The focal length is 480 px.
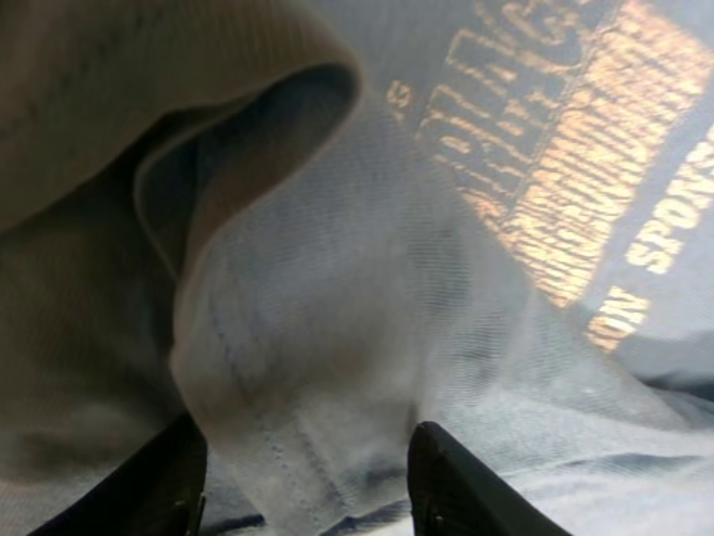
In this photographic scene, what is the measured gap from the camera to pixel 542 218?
9.7 centimetres

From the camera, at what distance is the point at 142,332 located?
0.247ft

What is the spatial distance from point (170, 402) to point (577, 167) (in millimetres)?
86

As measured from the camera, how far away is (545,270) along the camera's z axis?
10.3cm

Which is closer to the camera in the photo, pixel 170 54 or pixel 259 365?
pixel 170 54

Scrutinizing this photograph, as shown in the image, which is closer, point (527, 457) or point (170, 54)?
point (170, 54)

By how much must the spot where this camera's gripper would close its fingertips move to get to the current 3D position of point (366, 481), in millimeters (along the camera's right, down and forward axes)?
(12, 9, 4)

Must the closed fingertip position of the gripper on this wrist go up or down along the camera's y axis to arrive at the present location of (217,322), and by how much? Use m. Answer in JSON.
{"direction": "up", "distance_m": 0.025}

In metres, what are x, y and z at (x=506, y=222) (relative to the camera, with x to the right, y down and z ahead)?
(0.028, -0.009, 0.095)

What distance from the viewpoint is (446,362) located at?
9.5cm

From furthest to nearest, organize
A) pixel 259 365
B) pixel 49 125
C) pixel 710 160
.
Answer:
pixel 710 160, pixel 259 365, pixel 49 125

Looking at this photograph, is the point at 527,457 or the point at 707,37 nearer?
the point at 707,37

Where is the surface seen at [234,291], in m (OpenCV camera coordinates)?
(-0.019, 0.004, 0.075)

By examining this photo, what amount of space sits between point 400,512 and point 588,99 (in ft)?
0.299

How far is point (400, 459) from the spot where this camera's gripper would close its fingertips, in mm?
21

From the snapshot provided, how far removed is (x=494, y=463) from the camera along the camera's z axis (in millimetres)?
112

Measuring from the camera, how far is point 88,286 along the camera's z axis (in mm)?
70

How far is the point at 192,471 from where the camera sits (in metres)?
0.082

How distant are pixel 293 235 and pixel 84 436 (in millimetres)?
50

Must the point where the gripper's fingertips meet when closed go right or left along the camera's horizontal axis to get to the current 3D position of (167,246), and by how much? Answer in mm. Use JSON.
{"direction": "left", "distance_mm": 18}

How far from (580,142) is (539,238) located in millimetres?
19

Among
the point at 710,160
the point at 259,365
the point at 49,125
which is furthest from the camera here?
the point at 710,160

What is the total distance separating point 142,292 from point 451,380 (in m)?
0.060

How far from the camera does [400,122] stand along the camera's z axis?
2.98 inches

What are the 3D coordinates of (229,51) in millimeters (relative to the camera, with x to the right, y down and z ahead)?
(-16, -27, 59)

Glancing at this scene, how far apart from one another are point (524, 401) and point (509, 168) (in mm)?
48

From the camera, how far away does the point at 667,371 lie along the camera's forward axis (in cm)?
13.0
